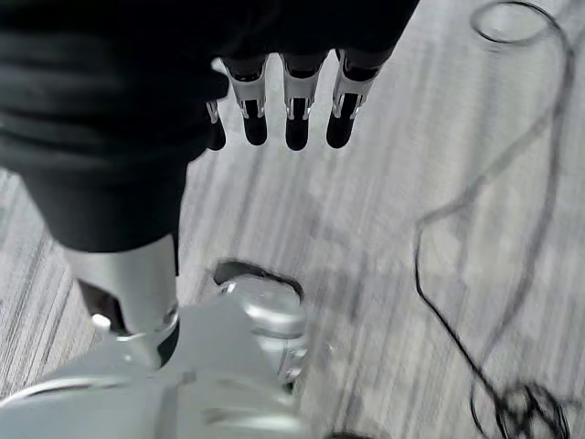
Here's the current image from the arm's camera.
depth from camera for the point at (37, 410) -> Roughly 12.3 centimetres.
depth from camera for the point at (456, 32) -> Roughly 57.0 centimetres.
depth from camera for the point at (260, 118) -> Roughly 17.2 centimetres.
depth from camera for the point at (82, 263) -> Roughly 6.5 centimetres.
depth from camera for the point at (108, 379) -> Roughly 15.5 centimetres.
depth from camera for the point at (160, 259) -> Roughly 7.1 centimetres.
